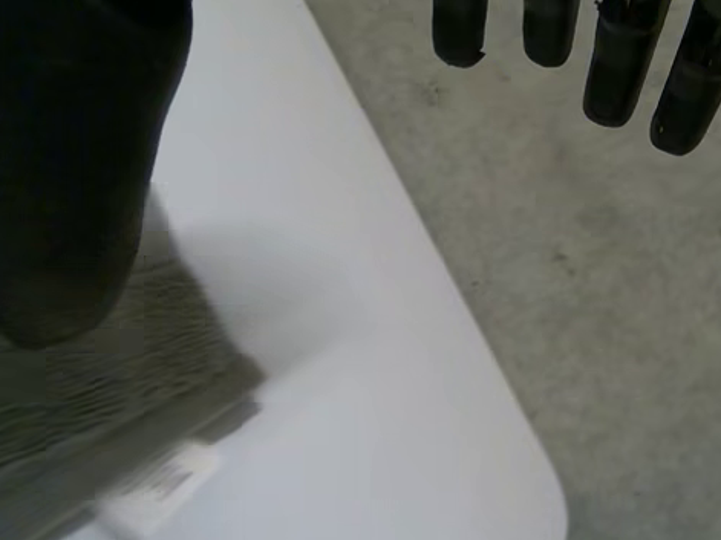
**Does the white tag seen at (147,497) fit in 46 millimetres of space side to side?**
Yes

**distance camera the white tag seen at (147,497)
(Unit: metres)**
0.218 metres

